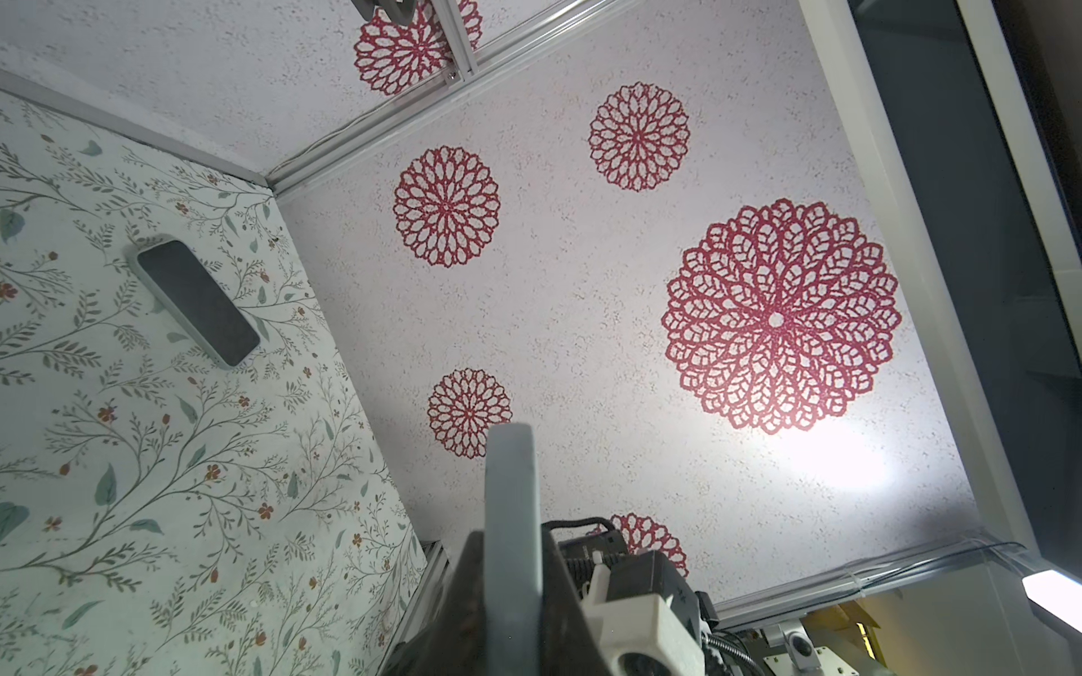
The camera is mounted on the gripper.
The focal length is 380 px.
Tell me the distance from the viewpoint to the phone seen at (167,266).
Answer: 42 cm
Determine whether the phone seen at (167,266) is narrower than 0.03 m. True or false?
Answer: False
